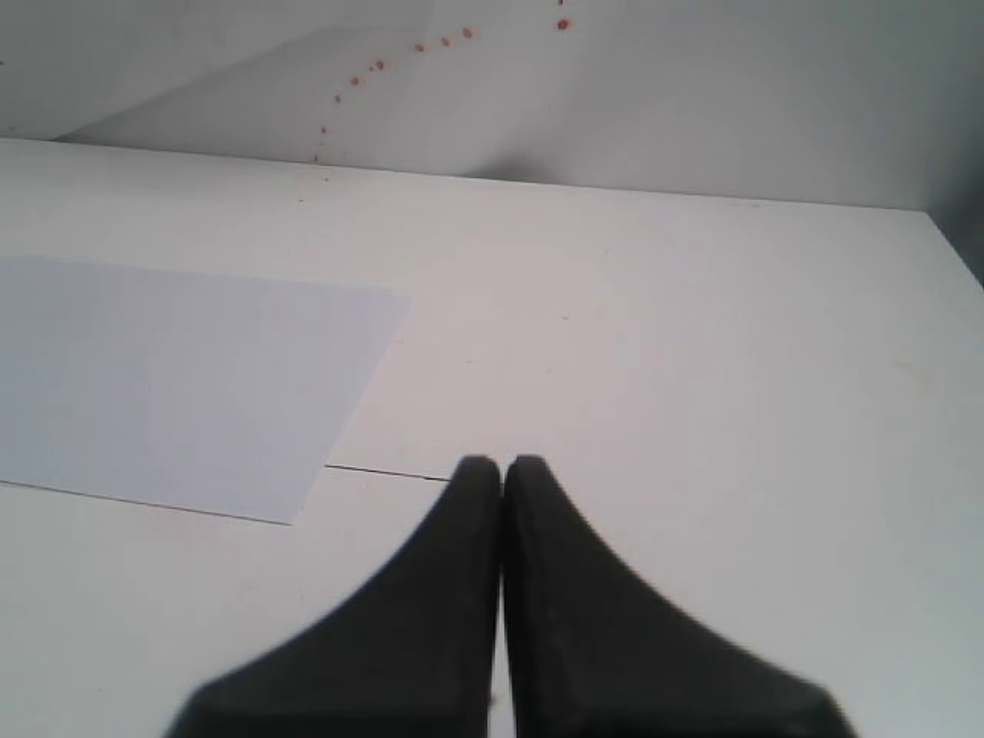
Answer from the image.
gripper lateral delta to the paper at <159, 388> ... left: 18.3cm
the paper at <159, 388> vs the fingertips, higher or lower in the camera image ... higher
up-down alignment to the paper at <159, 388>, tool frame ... down: 10.2cm
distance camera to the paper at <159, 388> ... 42.5cm
